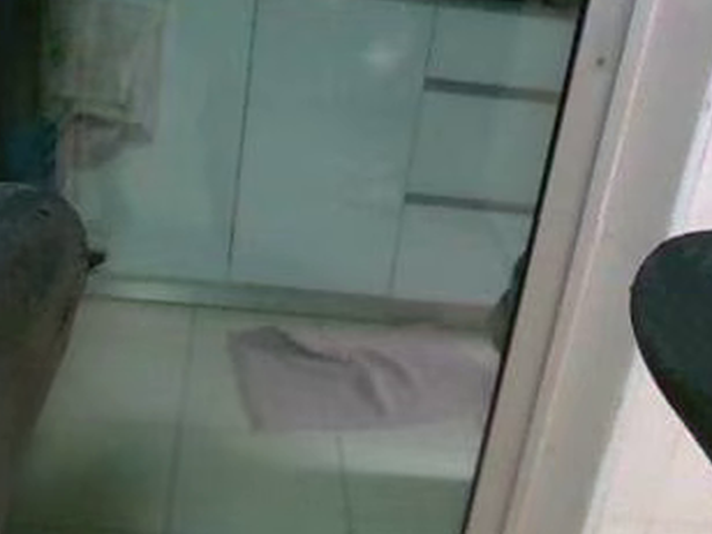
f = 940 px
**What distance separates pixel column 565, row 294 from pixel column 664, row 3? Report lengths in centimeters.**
29.1 cm

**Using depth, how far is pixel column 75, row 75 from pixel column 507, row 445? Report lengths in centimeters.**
59.4 cm

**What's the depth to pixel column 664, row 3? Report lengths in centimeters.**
82.5 cm

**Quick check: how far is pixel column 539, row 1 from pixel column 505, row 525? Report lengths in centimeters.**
56.6 cm

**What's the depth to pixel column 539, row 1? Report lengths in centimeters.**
91.6 cm

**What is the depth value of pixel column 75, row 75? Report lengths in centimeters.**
91.4 cm

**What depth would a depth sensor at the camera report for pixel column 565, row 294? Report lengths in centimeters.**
94.1 cm

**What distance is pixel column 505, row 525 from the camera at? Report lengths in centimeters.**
107.6 cm

